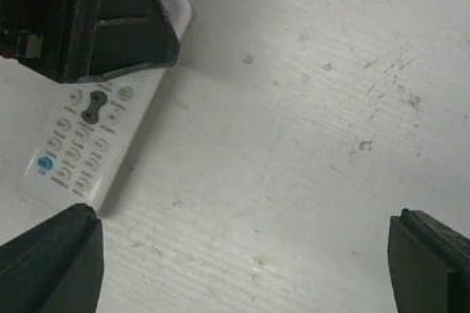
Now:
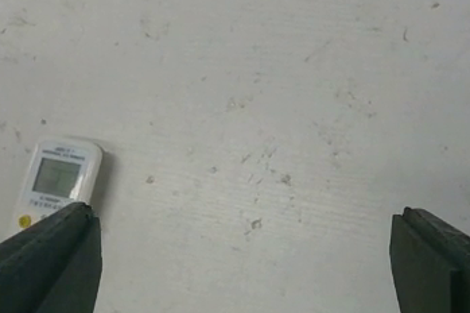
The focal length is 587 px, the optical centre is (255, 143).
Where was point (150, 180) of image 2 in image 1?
[248, 60]
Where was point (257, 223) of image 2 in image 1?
[367, 144]
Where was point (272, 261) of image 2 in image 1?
[374, 193]
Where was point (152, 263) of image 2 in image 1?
[232, 159]
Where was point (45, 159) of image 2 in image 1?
hidden
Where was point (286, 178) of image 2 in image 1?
[414, 100]
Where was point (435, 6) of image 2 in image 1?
out of view
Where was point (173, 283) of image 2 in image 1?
[251, 188]
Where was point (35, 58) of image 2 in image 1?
out of view
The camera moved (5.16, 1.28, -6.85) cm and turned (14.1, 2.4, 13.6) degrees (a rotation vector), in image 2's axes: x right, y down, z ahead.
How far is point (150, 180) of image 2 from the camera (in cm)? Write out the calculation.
In image 1: (248, 60)
Lens distortion: small
Corrected for the turn = (248, 60) rotated by (-14.1, -2.4, -13.6) degrees = (221, 211)
Shift in x = 221 − 150 = 71 px
Pixels from centre = 221 − 255 = -34 px
Depth = (focal length × move right − pixels from centre × move ahead) ÷ shift = (587 × 5.16 − (-34) × (-6.85)) ÷ 71 = (3028.92 − 232.9) ÷ 71 = 2796.02 ÷ 71 = 39.4 cm
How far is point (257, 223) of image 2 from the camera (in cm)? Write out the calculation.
In image 1: (367, 144)
Lens distortion: small
Corrected for the turn = (367, 144) rotated by (-14.1, -2.4, -13.6) degrees = (359, 265)
Shift in x = 359 − 257 = 102 px
Pixels from centre = 359 − 255 = 104 px
Depth = (focal length × move right − pixels from centre × move ahead) ÷ shift = (587 × 5.16 − 104 × (-6.85)) ÷ 102 = (3028.92 − (-712.4)) ÷ 102 = 3741.32 ÷ 102 = 36.7 cm
